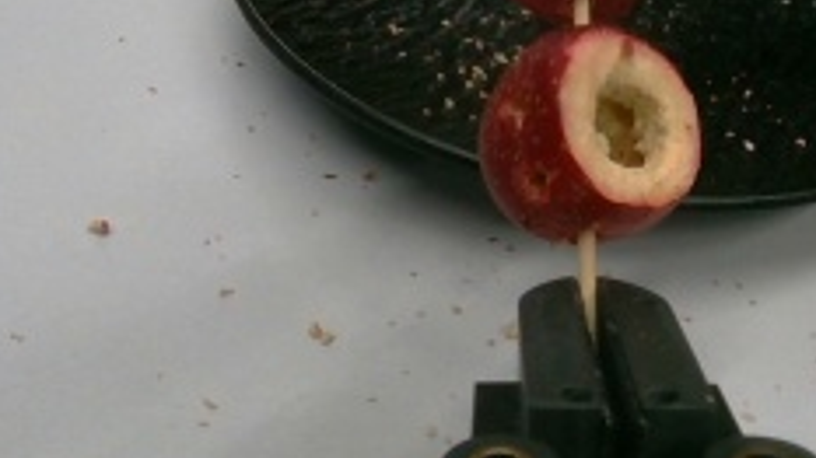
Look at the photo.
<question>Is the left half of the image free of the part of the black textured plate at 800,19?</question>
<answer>yes</answer>
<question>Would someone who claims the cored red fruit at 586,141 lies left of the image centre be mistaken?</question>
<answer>yes</answer>
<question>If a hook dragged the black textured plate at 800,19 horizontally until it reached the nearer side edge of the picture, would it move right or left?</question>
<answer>right</answer>
